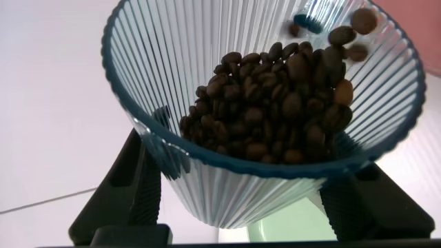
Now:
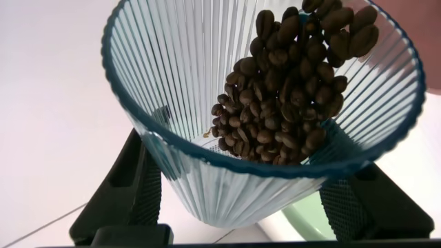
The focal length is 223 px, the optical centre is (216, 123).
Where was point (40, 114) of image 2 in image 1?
[13, 85]
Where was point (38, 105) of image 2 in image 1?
[14, 74]
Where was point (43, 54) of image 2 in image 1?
[41, 22]
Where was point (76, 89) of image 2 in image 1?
[63, 67]
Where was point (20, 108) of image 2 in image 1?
out of view
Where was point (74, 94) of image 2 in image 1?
[60, 72]
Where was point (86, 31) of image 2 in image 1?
[94, 12]
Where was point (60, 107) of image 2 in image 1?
[39, 83]
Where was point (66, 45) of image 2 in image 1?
[69, 19]
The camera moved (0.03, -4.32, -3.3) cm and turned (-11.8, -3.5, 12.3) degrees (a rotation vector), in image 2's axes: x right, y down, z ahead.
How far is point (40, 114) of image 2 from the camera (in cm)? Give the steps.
Same point in image 1: (13, 85)
Lens distortion: small
Corrected for the turn = (13, 85) rotated by (11.8, 3.5, -12.3) degrees = (22, 82)
Parallax in y = 82 − 114 = -32 px
Pixels from centre = 82 − 123 = -41 px
Depth = (focal length × move down − pixels from centre × move ahead) / parallax = (223 × (-4.32) − (-41) × (-3.3)) / (-32) = (-963.36 − 135.3) / (-32) = -1098.66 / (-32) = 34.3 cm
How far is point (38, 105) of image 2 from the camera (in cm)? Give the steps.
Same point in image 1: (14, 74)
Lens distortion: small
Corrected for the turn = (14, 74) rotated by (11.8, 3.5, -12.3) degrees = (18, 71)
Parallax in y = 71 − 105 = -34 px
Pixels from centre = 71 − 123 = -52 px
Depth = (focal length × move down − pixels from centre × move ahead) / parallax = (223 × (-4.32) − (-52) × (-3.3)) / (-34) = (-963.36 − 171.6) / (-34) = -1134.96 / (-34) = 33.4 cm
